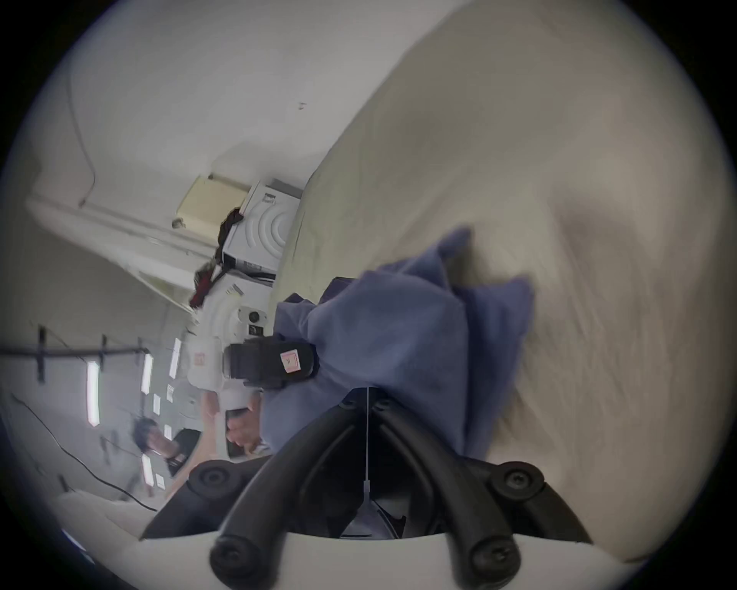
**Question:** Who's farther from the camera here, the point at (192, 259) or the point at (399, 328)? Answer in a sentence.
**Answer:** The point at (192, 259) is deeper.

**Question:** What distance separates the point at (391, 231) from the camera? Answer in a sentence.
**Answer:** The point at (391, 231) sits about 216 mm away.

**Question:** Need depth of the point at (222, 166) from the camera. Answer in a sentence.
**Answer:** Its depth is about 1174 mm.

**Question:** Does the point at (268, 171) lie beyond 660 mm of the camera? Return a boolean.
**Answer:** True

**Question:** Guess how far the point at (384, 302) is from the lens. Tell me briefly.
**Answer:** 116 mm, roughly.

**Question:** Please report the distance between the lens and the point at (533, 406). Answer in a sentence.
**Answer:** That's 74 mm.

